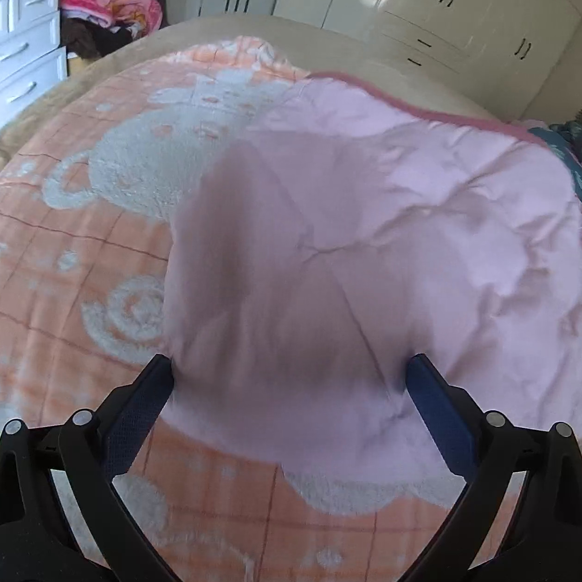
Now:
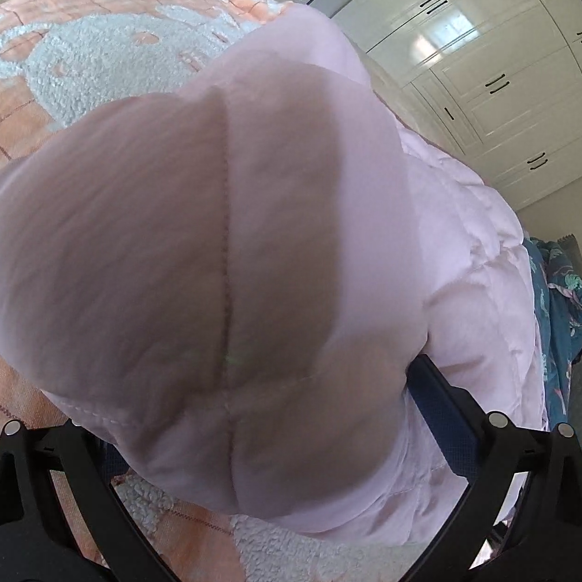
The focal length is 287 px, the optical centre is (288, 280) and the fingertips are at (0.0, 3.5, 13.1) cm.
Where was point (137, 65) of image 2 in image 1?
[173, 155]
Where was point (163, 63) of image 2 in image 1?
[189, 145]
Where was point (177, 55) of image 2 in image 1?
[194, 133]
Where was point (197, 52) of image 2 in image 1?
[204, 123]
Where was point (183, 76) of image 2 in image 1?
[208, 147]
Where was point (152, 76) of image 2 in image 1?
[188, 158]
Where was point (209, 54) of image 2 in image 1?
[212, 119]
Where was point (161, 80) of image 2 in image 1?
[197, 158]
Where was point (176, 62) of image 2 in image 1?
[197, 139]
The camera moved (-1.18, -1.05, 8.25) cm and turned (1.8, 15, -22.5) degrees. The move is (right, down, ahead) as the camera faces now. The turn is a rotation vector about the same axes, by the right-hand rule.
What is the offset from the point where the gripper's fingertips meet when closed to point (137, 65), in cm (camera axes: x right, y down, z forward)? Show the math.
Match in image 1: (173, 155)
Lens distortion: too large to triangulate
Estimated depth ≈ 13.6 cm
Right of the camera ≈ -10.6 cm
Down from the camera ≈ -15.0 cm
From the fingertips = (right, down, depth) - fingertips = (-10.6, -15.0, 13.6) - (0.0, 3.5, 13.1) = (-10.6, -18.5, 0.5) cm
Would the fingertips close on that exact spot? no
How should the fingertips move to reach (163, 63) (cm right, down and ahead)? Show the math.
Match in image 1: (189, 145)
Lens distortion: too large to triangulate
Estimated depth ≈ 15.2 cm
Right of the camera ≈ -9.3 cm
Down from the camera ≈ -16.1 cm
From the fingertips = (right, down, depth) - fingertips = (-9.3, -16.1, 15.2) - (0.0, 3.5, 13.1) = (-9.3, -19.6, 2.1) cm
Would the fingertips close on that exact spot? no
